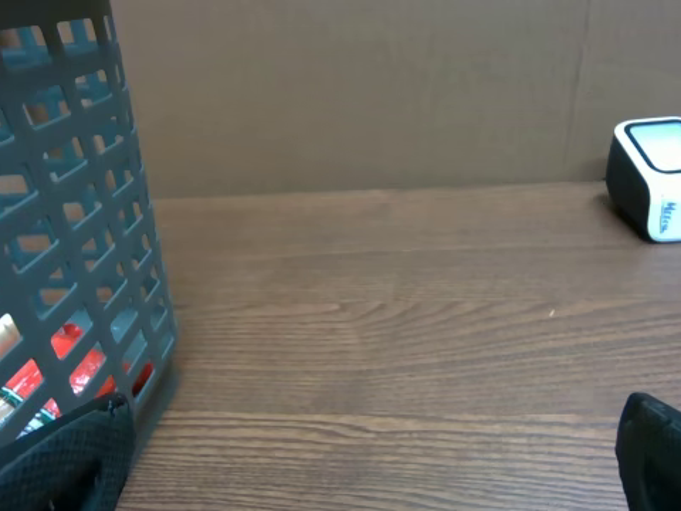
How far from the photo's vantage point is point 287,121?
2.015 feet

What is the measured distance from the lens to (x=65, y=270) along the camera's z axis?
0.690 feet

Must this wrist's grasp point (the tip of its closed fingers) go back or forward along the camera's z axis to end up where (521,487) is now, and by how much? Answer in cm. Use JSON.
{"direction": "forward", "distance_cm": 15.0}

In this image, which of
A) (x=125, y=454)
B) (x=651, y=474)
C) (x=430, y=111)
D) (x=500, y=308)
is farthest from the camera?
(x=430, y=111)

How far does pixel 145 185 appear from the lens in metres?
0.281

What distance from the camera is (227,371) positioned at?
354mm

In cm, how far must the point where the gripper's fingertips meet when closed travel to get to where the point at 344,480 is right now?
19.3

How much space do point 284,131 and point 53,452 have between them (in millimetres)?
583

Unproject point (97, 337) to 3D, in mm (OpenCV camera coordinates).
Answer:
(-119, 40, 232)

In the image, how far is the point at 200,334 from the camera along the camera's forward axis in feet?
1.298

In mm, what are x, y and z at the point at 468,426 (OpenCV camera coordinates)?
(81, 107, 283)

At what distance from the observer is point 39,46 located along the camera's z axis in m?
0.193

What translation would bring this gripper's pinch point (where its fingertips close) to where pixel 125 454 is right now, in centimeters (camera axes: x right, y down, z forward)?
(-4.8, 0.6, 0.0)

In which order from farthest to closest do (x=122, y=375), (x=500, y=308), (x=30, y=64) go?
(x=500, y=308)
(x=122, y=375)
(x=30, y=64)

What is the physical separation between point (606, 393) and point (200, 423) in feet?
0.885

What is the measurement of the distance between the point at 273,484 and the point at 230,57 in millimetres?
507

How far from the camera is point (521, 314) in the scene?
0.367 metres

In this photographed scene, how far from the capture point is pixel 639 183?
43.2 cm

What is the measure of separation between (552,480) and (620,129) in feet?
1.267

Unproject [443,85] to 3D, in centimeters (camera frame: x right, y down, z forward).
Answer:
(12.6, -20.7, 55.6)

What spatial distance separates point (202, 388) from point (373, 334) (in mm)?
135

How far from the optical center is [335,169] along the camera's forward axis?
0.635 meters

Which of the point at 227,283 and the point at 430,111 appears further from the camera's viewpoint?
the point at 430,111

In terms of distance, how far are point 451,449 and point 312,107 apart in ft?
1.514

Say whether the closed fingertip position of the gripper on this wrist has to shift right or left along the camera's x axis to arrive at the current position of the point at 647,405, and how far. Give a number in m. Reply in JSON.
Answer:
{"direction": "right", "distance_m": 0.051}

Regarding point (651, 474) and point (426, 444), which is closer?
point (651, 474)

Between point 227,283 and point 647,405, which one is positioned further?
point 227,283
